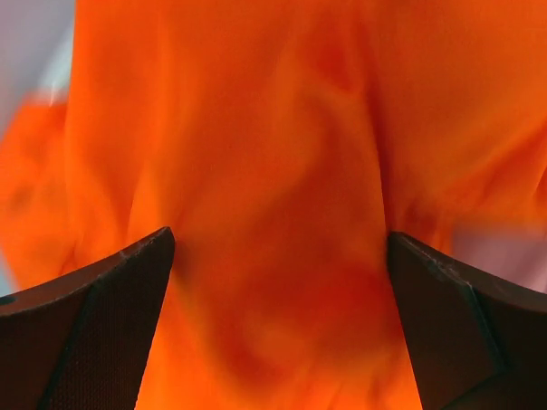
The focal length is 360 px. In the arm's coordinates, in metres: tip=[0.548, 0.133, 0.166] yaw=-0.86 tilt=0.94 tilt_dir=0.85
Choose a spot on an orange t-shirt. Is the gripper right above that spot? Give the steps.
Orange t-shirt: at (273, 138)
Spot straight below the gripper: (283, 237)
Gap right in the image ≈ -0.005 m
Gap up in the image ≈ 0.042 m
Image right, in the arm's axes = (cos(yaw), sin(yaw)) = (cos(-0.86), sin(-0.86)) = (0.652, -0.758)
Image up, in the arm's axes = (-sin(yaw), cos(yaw)) = (0.758, 0.652)
Move = gap right * image right + gap up * image up = -0.005 * (0.652, -0.758) + 0.042 * (0.758, 0.652) = (0.029, 0.031) m
Target = tip + move = (0.548, 0.133) + (0.029, 0.031) = (0.577, 0.164) m
Length of the move = sqrt(0.029^2 + 0.031^2) = 0.042 m
Lined up (within 0.02 m)? 0.042 >= 0.02, so no
